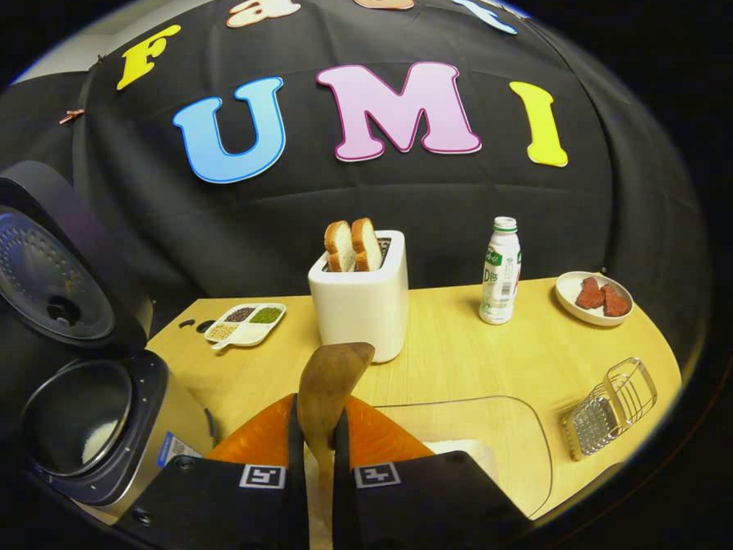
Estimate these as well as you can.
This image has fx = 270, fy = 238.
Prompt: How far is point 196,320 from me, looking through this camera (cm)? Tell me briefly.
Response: Roughly 52.9 centimetres.

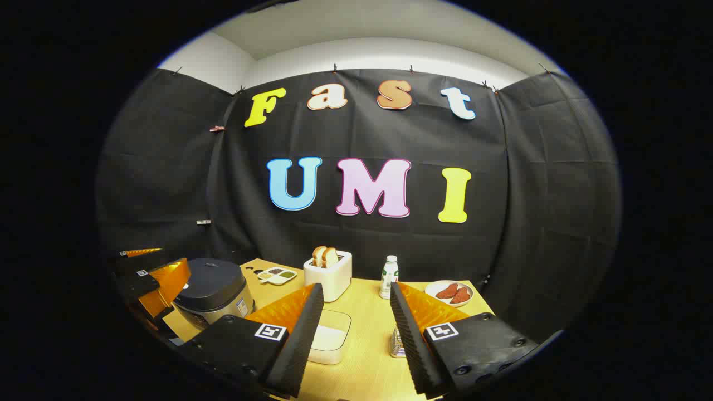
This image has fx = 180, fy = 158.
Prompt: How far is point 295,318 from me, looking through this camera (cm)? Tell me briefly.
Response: Roughly 8.2 centimetres.

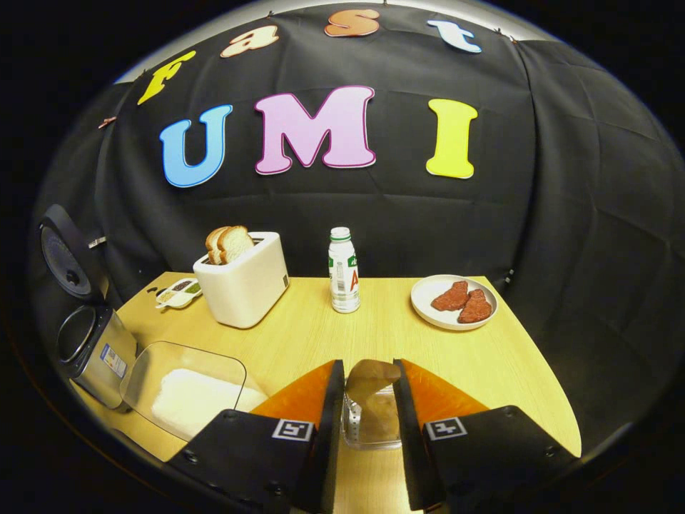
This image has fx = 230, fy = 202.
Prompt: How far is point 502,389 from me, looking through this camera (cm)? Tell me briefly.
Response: Roughly 23.0 centimetres.

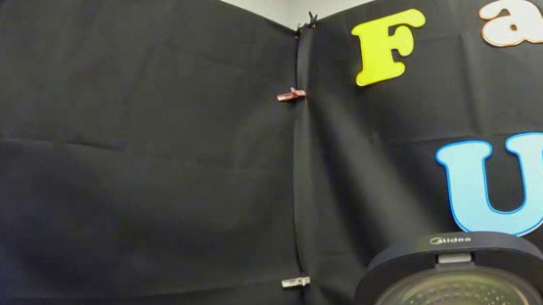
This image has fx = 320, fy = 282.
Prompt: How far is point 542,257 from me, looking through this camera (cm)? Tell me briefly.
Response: Roughly 18.9 centimetres.

